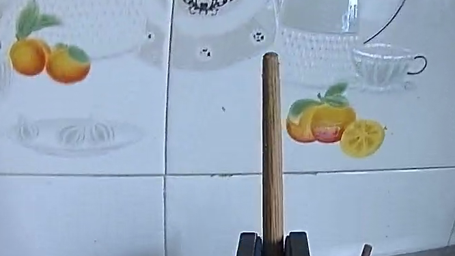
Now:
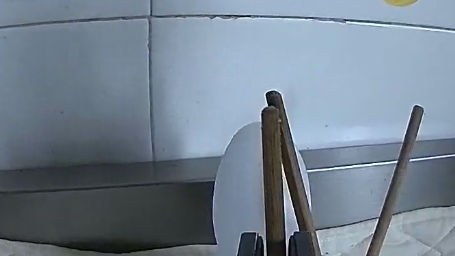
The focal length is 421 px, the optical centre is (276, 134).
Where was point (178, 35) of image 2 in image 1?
[186, 188]
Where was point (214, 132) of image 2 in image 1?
out of view
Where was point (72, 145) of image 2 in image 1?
out of view
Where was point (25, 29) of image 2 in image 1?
[67, 179]
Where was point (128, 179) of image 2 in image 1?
out of view
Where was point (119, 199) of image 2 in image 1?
out of view
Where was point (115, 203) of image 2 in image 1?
out of view
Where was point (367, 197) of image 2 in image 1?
out of view
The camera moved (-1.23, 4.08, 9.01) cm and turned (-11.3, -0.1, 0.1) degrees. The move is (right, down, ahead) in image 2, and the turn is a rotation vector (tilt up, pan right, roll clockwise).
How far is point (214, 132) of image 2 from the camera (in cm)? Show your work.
Same point in image 1: out of view, so can't triangulate
Estimated depth ≈ 31.1 cm
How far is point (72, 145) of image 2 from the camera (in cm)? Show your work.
Same point in image 1: out of view, so can't triangulate
Estimated depth ≈ 27.9 cm
